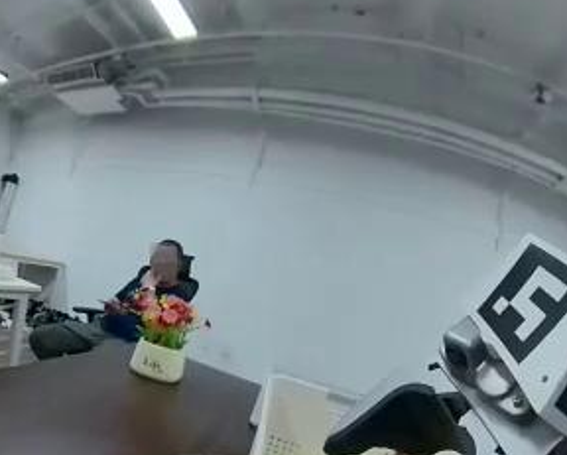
What's the distance from my viewpoint to the surface at (436, 312)?
8.6ft

Checking: how far is the flower pot located at (156, 349) from my camera right now?
1.8ft

How far off is the surface at (40, 213) from whoever took this picture?
11.3ft

